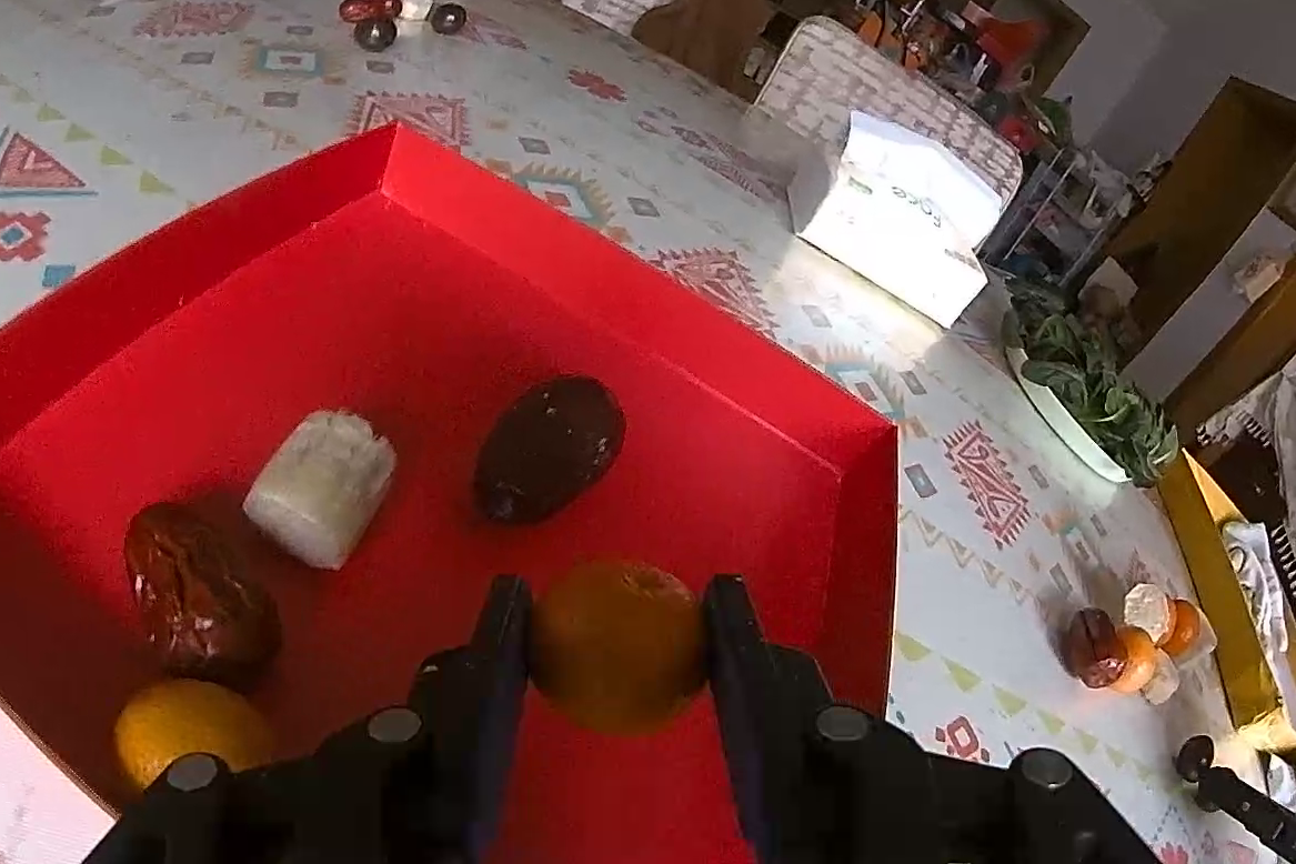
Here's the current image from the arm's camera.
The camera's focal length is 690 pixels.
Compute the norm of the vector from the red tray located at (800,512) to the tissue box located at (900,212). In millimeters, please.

~266 mm

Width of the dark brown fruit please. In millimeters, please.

~31 mm

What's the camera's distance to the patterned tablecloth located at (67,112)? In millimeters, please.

~212 mm

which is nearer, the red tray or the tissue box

the red tray

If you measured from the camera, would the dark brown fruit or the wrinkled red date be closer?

the wrinkled red date

